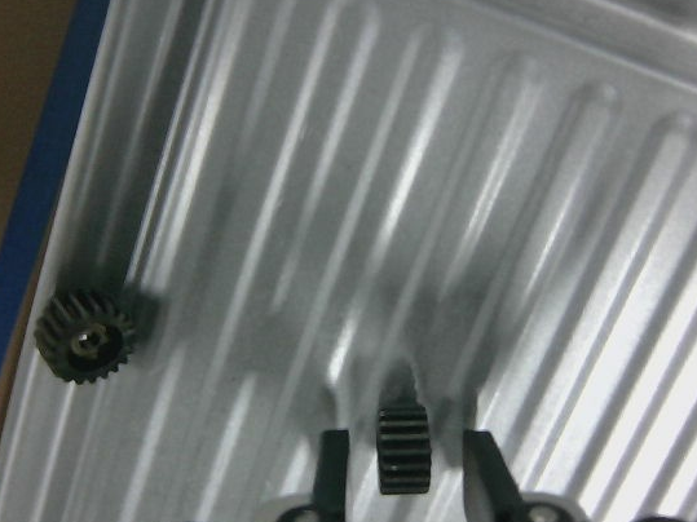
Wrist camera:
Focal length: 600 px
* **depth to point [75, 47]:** 14.8 centimeters.
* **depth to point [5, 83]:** 15.2 centimeters.
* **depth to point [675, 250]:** 14.4 centimeters.
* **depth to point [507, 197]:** 14.4 centimeters.
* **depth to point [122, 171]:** 14.8 centimeters.
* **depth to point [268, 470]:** 16.6 centimeters.
